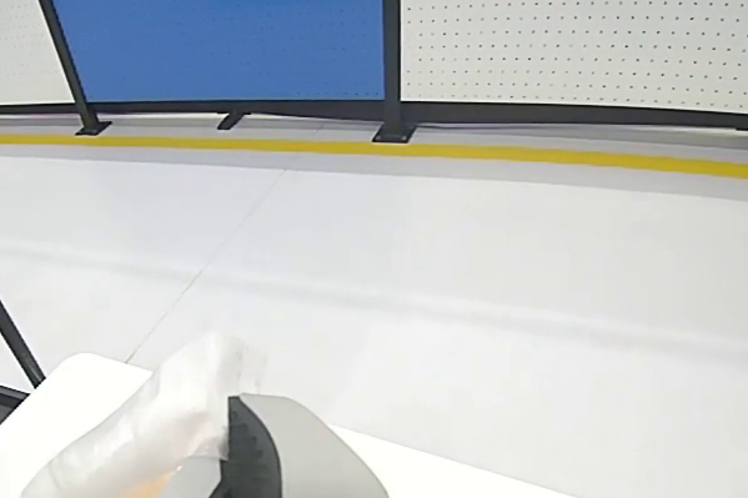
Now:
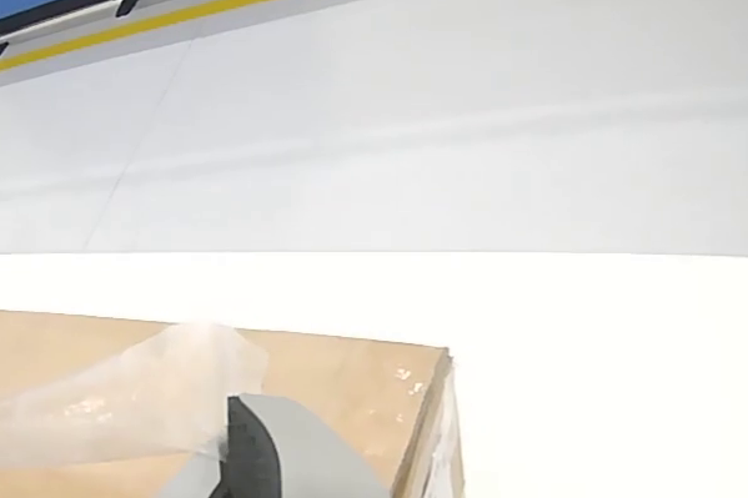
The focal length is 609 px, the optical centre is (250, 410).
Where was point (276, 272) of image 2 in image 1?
[408, 474]
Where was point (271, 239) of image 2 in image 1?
[329, 376]
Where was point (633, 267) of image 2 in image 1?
out of view
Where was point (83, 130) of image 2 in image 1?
[166, 223]
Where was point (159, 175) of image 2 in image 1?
[232, 286]
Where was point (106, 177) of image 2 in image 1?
[181, 274]
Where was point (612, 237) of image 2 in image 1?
[646, 459]
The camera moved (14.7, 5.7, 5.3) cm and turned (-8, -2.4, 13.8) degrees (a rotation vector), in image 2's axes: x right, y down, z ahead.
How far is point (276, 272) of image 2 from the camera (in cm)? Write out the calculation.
Same point in image 1: (408, 474)
Lens distortion: small
Corrected for the turn = (408, 474) rotated by (8, 2.4, -13.8) degrees = (436, 347)
Disparity in x = 436 - 276 = 160 px
Pixels from centre = 436 - 250 = 186 px
Depth = (focal length * move right - pixels from centre * move ahead) / disparity = (609 * 14.7 - 186 * 5.3) / 160 = (8952.3 - 985.8) / 160 = 7966.5 / 160 = 49.8 cm
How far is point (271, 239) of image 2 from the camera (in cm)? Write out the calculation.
Same point in image 1: (329, 376)
Lens distortion: small
Corrected for the turn = (329, 376) rotated by (8, 2.4, -13.8) degrees = (336, 268)
Disparity in x = 336 - 271 = 65 px
Pixels from centre = 336 - 250 = 86 px
Depth = (focal length * move right - pixels from centre * move ahead) / disparity = (609 * 14.7 - 86 * 5.3) / 65 = (8952.3 - 455.8) / 65 = 8496.5 / 65 = 130.7 cm
